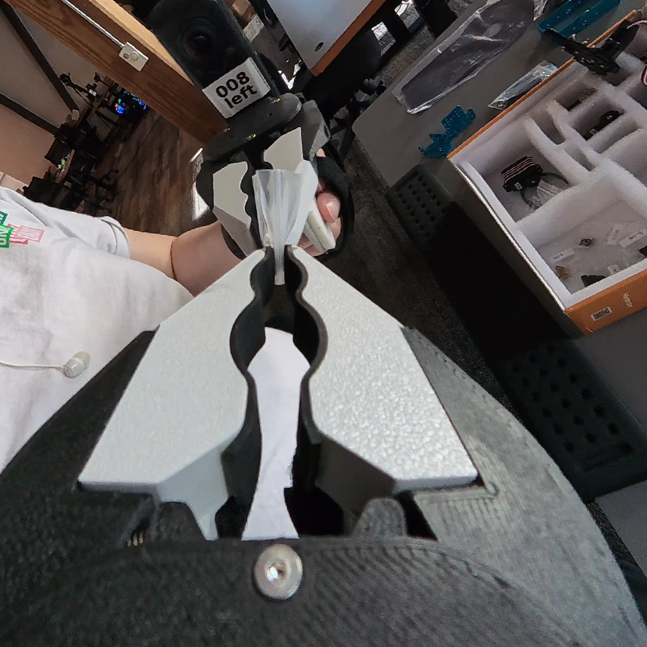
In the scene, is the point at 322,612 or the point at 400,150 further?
the point at 400,150

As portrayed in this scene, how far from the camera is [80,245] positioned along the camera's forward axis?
13.77 inches

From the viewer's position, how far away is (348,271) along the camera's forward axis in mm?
1911

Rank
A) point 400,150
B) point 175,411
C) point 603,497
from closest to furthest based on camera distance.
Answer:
point 175,411, point 603,497, point 400,150

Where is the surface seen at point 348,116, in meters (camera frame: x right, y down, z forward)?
(0.116, -1.045, 1.972)

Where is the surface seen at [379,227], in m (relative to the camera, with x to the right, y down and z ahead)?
(0.240, -0.443, 1.834)

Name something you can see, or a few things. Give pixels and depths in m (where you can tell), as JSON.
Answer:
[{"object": "small clear plastic bag", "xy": [275, 216]}, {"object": "foam-lined kit box", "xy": [620, 179], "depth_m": 0.511}]

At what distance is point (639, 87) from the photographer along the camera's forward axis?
537 millimetres

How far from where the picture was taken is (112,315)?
326 millimetres

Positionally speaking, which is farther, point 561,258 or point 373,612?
point 561,258

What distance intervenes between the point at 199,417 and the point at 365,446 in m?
0.03

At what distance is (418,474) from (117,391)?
5.7 cm

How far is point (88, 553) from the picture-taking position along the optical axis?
0.06 metres

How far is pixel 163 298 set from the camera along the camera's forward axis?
1.206 feet

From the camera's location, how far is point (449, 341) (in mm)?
1474

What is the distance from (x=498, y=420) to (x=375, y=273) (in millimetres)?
1738

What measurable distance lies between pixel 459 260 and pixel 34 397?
604 mm

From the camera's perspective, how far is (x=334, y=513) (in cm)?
40.0
